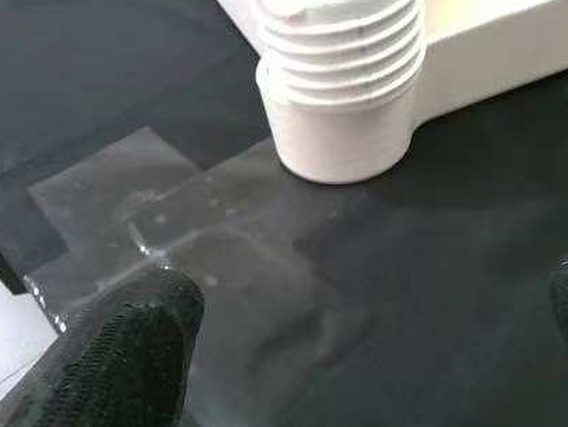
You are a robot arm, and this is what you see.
**Question:** dist the surface at column 56, row 257 to the surface at column 385, row 83 in cm? Just the number.
**Answer:** 14.0

**Question:** Please determine whether the surface at column 51, row 114 is closer to the camera than the surface at column 316, row 65. Yes or no?
**Answer:** No

**Question:** How far is the surface at column 385, row 83 from me, looking through this camera in cm? Just the number.
**Answer:** 19.0

**Question:** How far away does the surface at column 39, row 179 sit from the point where this was shot in cm? Just the number.
**Answer:** 26.0

